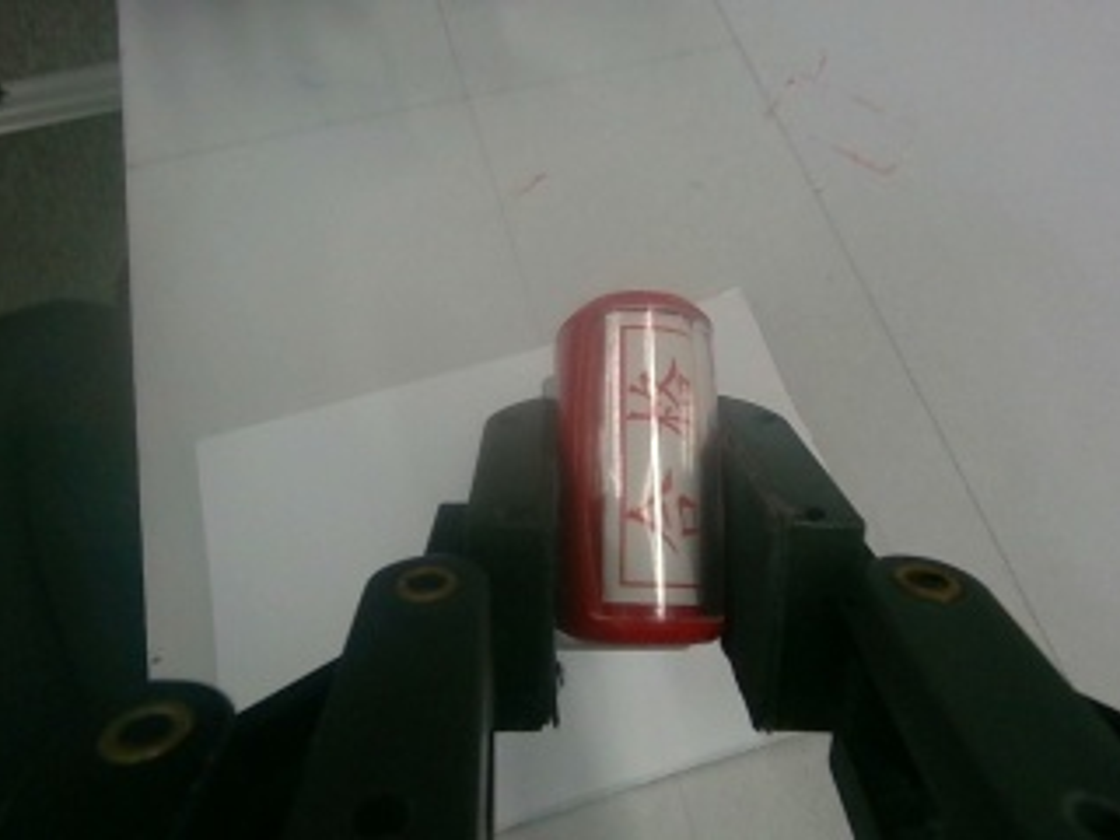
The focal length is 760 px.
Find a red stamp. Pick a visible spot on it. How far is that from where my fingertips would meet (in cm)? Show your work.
Where the fingertips would meet: at (622, 463), depth ≈ 11.2 cm
Red stamp: at (645, 467), depth ≈ 9.2 cm
Ahead = object depth - fingertip depth = 9.2 - 11.2 = -2.0 cm
Right of the fingertips ≈ 0.1 cm
Down from the fingertips ≈ -0.1 cm
Total distance = √(ahead² + right² + down²) = √((-2.0)² + 0.1² + (-0.1)²) = 2.0 cm
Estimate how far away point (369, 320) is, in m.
0.21
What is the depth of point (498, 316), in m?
0.21
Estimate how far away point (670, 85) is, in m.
0.24
